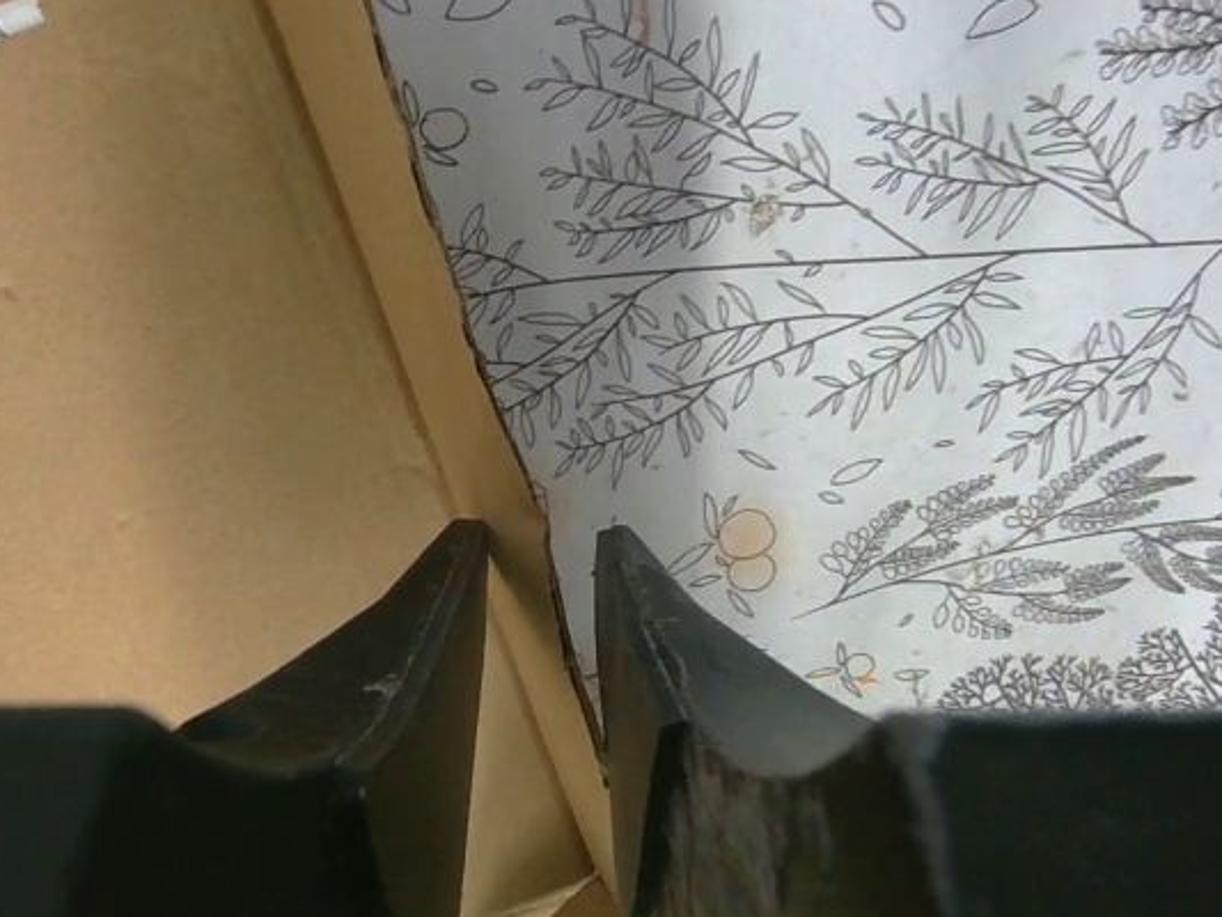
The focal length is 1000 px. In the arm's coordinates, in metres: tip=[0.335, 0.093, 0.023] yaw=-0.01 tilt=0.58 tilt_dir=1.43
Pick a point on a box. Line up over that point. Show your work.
Box: at (33, 416)
Where the gripper would land: (536, 526)
Gap right in the picture ≈ -0.072 m
Gap up in the picture ≈ 0.021 m
Picture right, in the arm's axes = (cos(yaw), sin(yaw)) = (cos(-0.01), sin(-0.01)) = (1.000, -0.010)
Picture up, in the arm's axes = (-sin(yaw), cos(yaw)) = (0.010, 1.000)
Move = gap right × picture right + gap up × picture up = -0.072 × (1.000, -0.010) + 0.021 × (0.010, 1.000) = (-0.072, 0.022) m
New position = tip + move = (0.335, 0.093) + (-0.072, 0.022) = (0.263, 0.115) m
Distance to move = √((-0.072)² + 0.022²) = 0.075 m
Lined up already (within 0.02 m)? 0.075 ≥ 0.02, so no
